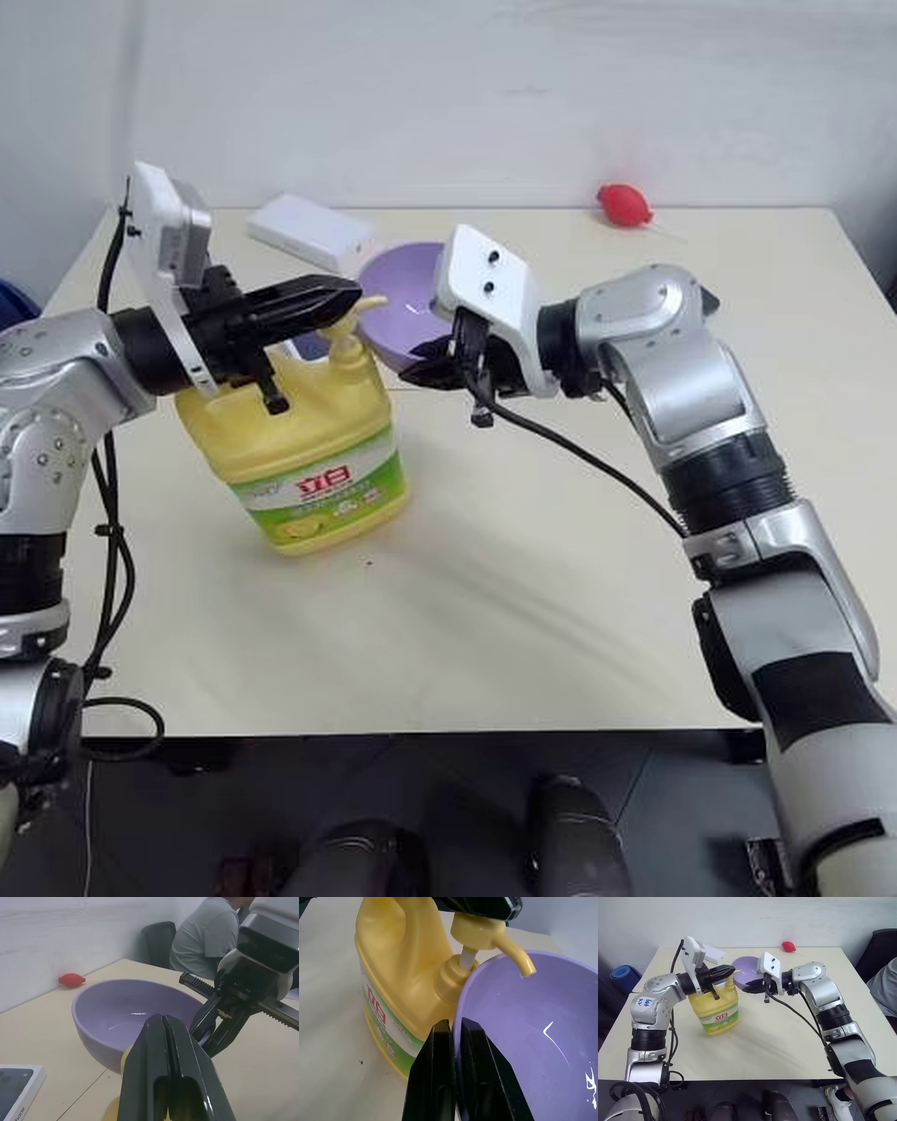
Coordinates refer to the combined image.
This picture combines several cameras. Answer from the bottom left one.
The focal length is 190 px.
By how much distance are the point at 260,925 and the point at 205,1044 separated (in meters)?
0.089

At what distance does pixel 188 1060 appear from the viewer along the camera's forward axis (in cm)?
6.1

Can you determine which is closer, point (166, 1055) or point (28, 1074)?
point (166, 1055)

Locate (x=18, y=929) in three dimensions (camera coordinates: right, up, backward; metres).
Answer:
(-0.337, 0.206, -0.471)

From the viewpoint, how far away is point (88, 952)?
679 millimetres

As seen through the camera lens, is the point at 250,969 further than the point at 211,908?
No

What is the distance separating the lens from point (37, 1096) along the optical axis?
11.82 inches

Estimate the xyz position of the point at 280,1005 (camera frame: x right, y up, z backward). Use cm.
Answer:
(10.5, 0.3, -14.4)

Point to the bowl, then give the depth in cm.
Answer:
(117, 1013), 23.0 cm

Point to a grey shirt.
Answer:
(205, 937)

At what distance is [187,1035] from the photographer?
7.2 cm

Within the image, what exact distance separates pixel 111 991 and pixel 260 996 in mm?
158

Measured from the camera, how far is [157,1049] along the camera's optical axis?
6.3cm

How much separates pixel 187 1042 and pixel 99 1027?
156 millimetres

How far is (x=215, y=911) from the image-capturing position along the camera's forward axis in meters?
0.866

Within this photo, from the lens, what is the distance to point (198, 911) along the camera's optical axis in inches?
36.09

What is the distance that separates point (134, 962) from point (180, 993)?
636 millimetres

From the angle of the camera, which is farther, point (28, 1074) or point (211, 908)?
point (211, 908)

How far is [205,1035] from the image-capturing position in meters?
0.146
